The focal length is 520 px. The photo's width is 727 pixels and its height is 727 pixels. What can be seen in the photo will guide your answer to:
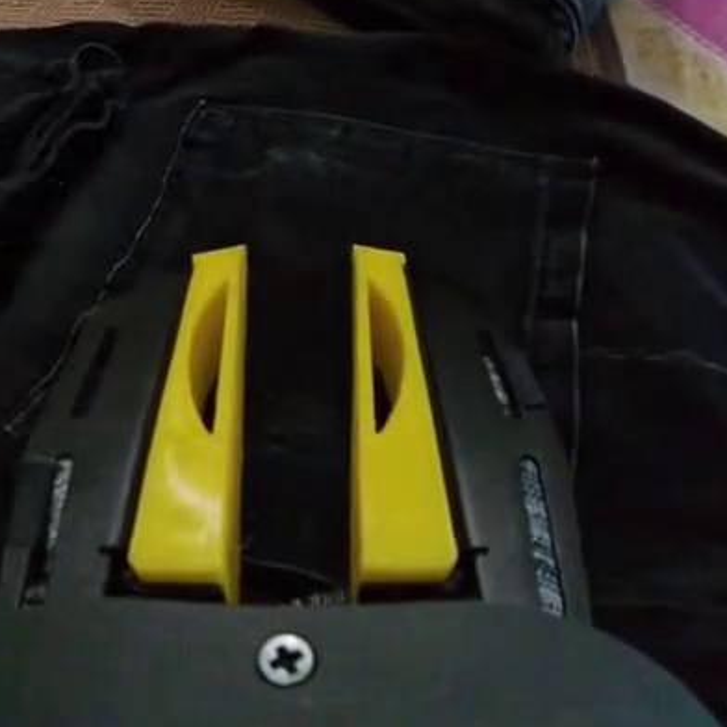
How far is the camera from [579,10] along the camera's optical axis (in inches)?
7.32

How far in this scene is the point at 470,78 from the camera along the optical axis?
217 mm

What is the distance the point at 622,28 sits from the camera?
27.2 centimetres

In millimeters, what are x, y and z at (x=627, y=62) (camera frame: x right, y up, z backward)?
(165, 170, -260)

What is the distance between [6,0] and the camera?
292 mm

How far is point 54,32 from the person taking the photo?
257mm

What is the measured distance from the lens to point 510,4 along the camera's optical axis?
194mm

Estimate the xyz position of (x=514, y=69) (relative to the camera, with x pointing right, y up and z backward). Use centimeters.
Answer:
(7.5, 13.4, -21.6)

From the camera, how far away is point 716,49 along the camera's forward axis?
27.2 cm

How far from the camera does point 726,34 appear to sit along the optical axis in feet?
0.914

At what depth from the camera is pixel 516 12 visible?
0.637 ft
